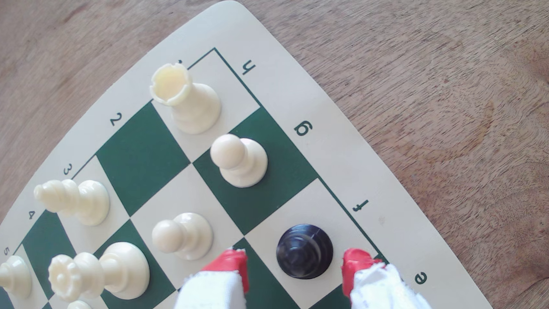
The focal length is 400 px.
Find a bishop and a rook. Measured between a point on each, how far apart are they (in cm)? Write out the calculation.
Bishop: pixel (305, 251), depth ≈ 13.7 cm
Rook: pixel (183, 97), depth ≈ 13.2 cm
Offset in the image plane ≈ 6.9 cm
Depth offset = 13.7 − 13.2 = 0.5 cm
Total distance = √(offset in the image plane² + depth offset²) = √(6.9² + 0.5²) = 6.9 cm
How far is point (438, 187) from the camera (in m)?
0.15
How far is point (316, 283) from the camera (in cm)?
14.9
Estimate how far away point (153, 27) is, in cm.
17.2
